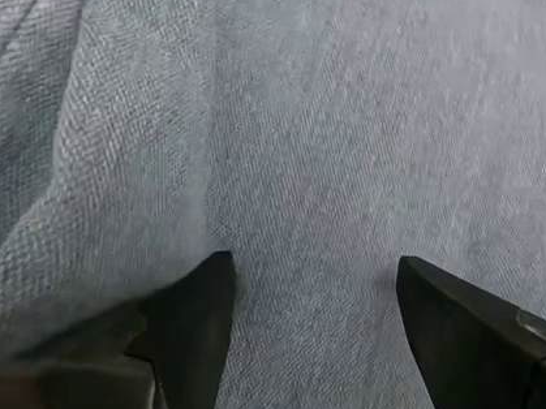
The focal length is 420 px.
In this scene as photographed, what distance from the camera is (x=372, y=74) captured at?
11.8cm

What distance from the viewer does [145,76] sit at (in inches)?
3.41

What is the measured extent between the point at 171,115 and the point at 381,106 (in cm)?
5.9

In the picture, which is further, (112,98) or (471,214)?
(471,214)

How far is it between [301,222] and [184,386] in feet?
0.171

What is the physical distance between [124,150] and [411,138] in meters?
0.078

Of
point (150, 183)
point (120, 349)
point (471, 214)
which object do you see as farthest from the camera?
point (471, 214)

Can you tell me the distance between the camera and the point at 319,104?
11.3 centimetres

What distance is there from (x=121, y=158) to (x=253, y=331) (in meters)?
0.054

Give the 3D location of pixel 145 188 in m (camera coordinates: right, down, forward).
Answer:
(-0.027, -0.003, 0.088)

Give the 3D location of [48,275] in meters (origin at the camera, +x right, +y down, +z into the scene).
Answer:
(-0.040, 0.013, 0.074)

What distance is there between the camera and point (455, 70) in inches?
4.91

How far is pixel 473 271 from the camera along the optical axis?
0.407ft

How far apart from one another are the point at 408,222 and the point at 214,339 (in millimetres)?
63

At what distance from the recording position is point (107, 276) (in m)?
0.083

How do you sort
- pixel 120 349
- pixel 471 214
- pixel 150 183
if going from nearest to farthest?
pixel 120 349 < pixel 150 183 < pixel 471 214

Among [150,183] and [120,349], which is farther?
[150,183]

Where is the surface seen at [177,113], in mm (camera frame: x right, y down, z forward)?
(-21, -20, 93)

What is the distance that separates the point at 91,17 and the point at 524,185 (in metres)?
0.127

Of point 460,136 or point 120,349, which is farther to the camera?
point 460,136

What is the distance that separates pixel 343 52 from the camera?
0.380 feet

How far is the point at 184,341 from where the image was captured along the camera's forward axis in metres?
0.072

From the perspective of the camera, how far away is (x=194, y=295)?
3.24 inches
